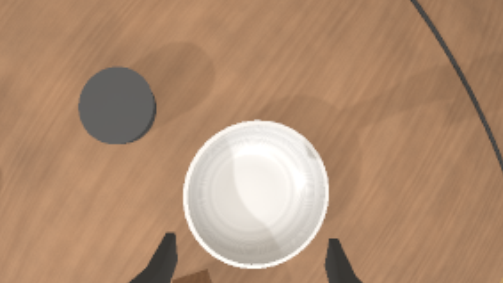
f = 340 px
Prompt: what in-plane offset gets the end effector aligned with the cap near column 118, row 105 in the wrist cam view
I need it in millimetres. Number only. Positive means right and up.
Response: [-86, +58]

Prompt: what sideways move puts the gripper in line with the bowl near column 256, row 194, in millimetres? Number only. Count right as positive.
Response: +2

Prompt: Shift the hand to face the spot at pixel column 464, row 248: how much over and up or down, in millimetres? Number only. Count right and up as positive.
Response: [+229, -99]

Prompt: Along the tool's pointing axis, how far past the tip is the cap near column 118, row 105, in millimetres? Number only.
Response: 68

